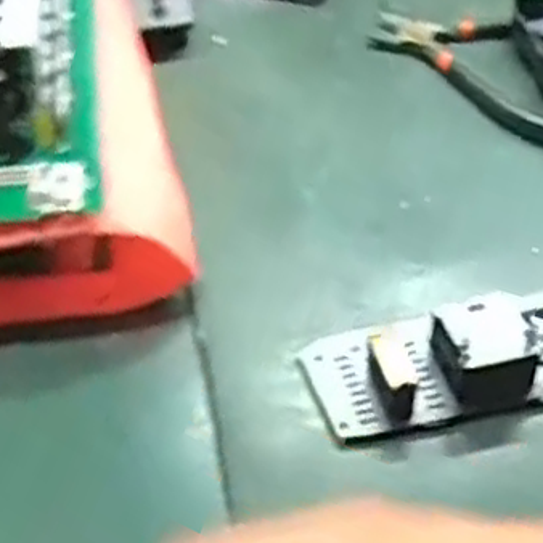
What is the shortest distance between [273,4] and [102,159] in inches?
9.65

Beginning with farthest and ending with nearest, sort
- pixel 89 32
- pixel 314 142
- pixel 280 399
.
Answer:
pixel 314 142, pixel 89 32, pixel 280 399

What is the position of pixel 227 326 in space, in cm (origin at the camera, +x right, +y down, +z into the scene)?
(-2.0, 2.5, 46.4)

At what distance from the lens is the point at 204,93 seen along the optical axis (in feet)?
1.932

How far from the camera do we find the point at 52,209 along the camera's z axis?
0.434 m

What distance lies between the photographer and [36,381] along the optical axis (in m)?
0.449

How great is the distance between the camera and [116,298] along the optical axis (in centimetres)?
49.0

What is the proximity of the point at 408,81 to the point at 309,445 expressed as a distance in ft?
0.843

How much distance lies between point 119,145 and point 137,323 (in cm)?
8.0

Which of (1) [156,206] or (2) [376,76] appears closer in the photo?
(1) [156,206]

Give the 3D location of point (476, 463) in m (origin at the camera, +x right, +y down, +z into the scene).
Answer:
(0.083, 0.078, 0.419)

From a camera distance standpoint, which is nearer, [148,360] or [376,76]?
[148,360]

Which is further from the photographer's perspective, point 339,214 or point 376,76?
point 376,76

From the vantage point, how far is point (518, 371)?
42.7 centimetres

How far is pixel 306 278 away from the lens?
488 mm

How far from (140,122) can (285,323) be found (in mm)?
118

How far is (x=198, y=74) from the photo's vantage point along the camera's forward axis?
1.965 feet

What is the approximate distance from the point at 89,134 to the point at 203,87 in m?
0.147

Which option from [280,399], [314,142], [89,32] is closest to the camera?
[280,399]

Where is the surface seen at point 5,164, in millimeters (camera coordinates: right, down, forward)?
(-115, -46, 456)

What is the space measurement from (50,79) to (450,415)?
0.735 ft

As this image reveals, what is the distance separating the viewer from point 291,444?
422 mm

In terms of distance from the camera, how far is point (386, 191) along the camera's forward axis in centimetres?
53.2
